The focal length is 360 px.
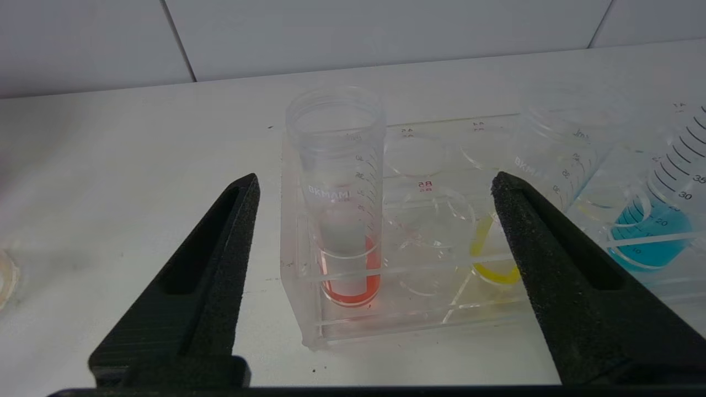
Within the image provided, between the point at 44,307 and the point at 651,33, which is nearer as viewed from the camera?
the point at 44,307

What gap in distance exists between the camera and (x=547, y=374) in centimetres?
17.8

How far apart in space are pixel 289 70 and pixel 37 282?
0.849ft

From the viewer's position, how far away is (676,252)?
0.17 m

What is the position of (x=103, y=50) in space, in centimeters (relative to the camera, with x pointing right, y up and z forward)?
(-21.7, 12.9, 31.2)

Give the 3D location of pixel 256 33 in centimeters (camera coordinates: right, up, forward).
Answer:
(-8.3, 14.6, 31.9)

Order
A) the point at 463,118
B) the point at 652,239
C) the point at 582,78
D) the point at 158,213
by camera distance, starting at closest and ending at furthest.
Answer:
the point at 652,239
the point at 158,213
the point at 463,118
the point at 582,78

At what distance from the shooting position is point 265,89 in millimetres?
339

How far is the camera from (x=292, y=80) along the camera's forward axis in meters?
0.35

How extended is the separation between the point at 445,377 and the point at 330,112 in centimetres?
22.3

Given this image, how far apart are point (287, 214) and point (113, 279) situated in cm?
11.3

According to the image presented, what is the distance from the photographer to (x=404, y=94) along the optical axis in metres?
0.33

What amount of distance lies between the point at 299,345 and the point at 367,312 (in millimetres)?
40

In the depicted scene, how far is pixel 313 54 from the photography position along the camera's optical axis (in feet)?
1.12

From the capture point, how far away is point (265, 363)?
0.603 ft

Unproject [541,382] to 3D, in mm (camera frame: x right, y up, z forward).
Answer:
(96, -93, 176)

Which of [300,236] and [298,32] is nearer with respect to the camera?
[300,236]

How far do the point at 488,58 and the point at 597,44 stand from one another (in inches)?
4.75

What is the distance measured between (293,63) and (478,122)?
7.16 inches

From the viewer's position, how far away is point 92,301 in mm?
208

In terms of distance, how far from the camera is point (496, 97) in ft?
1.06

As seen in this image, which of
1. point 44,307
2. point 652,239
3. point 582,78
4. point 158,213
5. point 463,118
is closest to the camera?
point 652,239

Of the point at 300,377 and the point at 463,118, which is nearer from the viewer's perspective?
the point at 300,377
